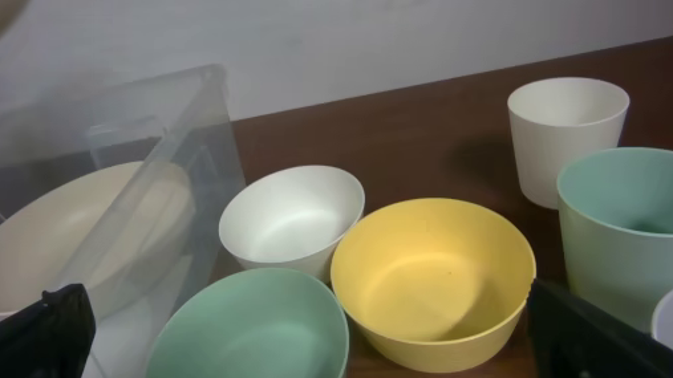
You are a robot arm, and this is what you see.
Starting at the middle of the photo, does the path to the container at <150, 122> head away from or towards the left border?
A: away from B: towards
B
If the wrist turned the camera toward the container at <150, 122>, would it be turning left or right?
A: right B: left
B
